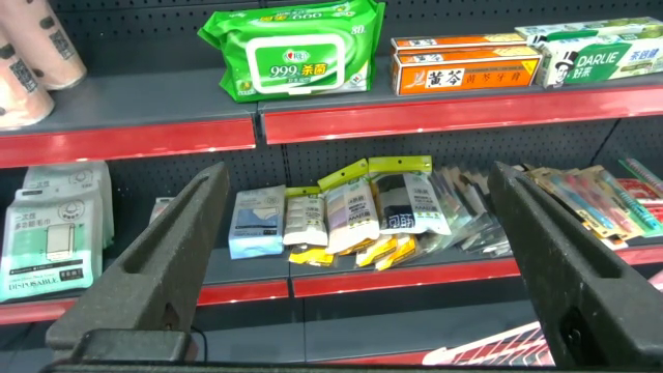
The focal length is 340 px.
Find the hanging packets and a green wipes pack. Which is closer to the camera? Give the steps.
Hanging packets: pixel (352, 212), depth: about 77.5 cm
Green wipes pack: pixel (294, 50), depth: about 40.2 cm
Compare the depths: 40.2 < 77.5
Closer to the camera: green wipes pack
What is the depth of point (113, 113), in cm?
45.5
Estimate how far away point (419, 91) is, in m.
0.455
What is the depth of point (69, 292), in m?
0.717
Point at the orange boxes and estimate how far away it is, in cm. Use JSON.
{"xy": [466, 70], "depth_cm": 44.4}
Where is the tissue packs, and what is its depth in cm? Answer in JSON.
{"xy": [31, 62], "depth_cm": 47.5}
